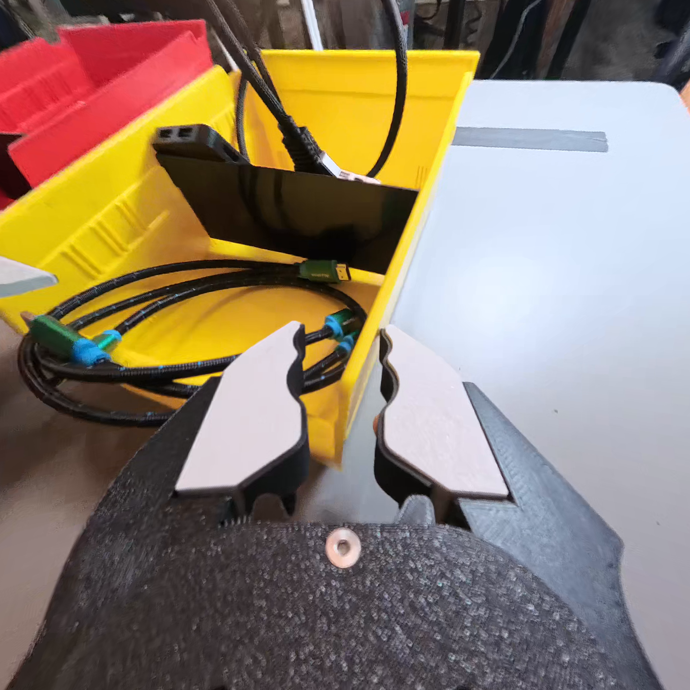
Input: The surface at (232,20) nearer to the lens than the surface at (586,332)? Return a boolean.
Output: True
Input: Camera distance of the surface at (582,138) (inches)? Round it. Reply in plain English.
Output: Maybe 13 inches.
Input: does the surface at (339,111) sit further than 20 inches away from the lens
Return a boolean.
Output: False
